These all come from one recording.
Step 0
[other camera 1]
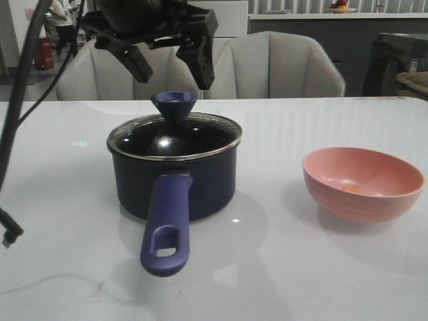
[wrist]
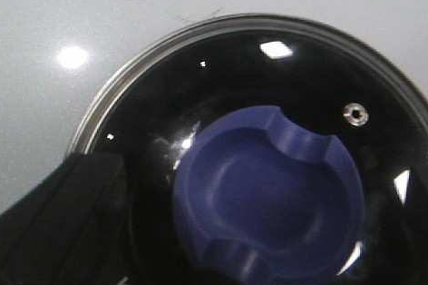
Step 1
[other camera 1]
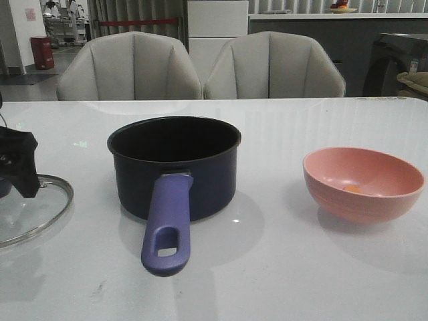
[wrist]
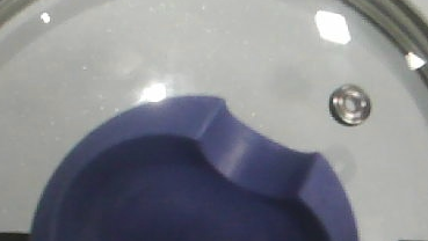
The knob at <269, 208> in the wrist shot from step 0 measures 0.058 m across.
